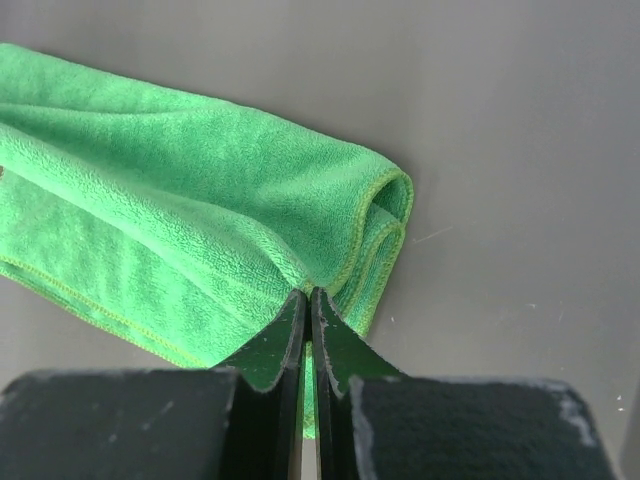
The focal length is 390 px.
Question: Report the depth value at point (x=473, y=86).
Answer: 19.6 cm

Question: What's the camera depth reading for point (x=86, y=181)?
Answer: 20.2 cm

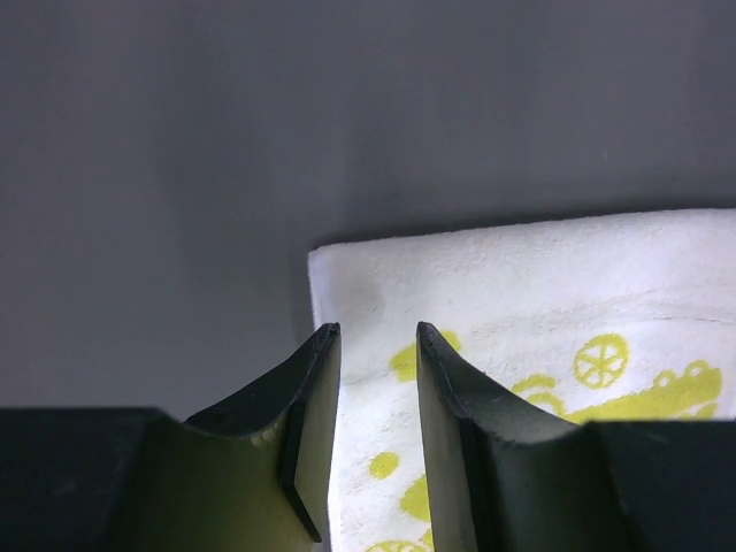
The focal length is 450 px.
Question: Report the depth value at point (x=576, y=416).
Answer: 23.3 cm

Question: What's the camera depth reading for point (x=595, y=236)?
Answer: 20.7 cm

